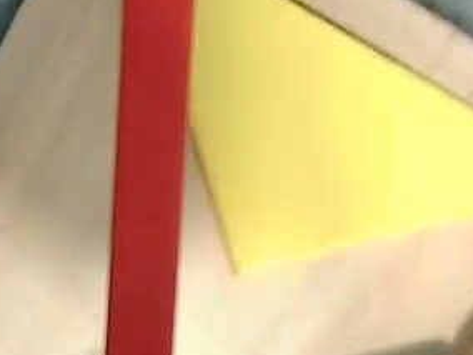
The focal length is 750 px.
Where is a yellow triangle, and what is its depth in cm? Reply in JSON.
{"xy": [328, 147], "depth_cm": 14.2}
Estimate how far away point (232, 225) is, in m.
0.144
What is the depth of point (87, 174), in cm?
15.1
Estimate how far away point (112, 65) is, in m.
0.147
